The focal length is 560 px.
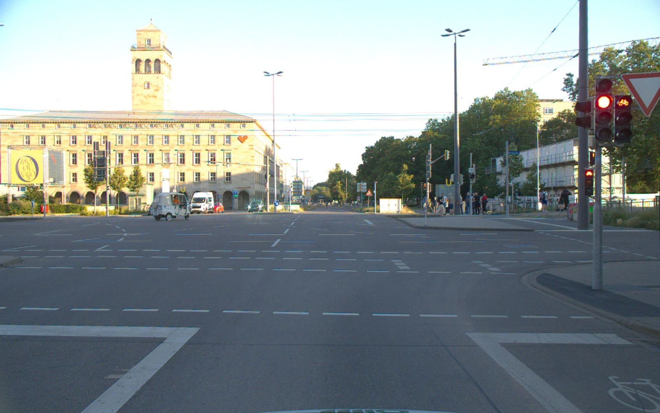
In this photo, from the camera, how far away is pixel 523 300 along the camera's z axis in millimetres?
9014

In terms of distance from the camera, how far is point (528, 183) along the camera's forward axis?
7141 centimetres

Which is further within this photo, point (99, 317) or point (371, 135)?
point (371, 135)

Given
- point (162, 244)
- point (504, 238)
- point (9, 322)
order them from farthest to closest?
point (504, 238) → point (162, 244) → point (9, 322)

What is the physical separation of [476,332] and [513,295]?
2906mm

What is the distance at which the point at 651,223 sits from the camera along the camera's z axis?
25.7 metres

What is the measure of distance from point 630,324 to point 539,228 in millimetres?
17778

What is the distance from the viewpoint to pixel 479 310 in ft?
26.8

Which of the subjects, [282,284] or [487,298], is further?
[282,284]

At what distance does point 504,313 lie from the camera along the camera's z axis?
309 inches

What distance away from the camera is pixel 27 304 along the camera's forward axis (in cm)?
805

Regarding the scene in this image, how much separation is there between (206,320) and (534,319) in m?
4.38

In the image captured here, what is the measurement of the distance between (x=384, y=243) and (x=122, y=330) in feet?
41.7

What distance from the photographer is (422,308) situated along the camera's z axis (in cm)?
819

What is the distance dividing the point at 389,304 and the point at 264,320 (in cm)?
212

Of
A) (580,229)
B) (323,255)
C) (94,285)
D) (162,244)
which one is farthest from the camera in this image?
(580,229)

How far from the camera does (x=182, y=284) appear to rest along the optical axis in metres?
10.0

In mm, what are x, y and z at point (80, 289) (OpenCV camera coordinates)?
(-4363, 1406, 9491)

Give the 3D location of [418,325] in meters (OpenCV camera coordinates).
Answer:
(1.06, 1.48, 7.05)

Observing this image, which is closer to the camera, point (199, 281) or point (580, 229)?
point (199, 281)

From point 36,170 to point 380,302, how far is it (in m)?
77.1

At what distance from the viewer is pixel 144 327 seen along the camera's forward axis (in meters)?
6.67

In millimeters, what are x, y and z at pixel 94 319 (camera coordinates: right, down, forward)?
(-3089, 1425, 7125)
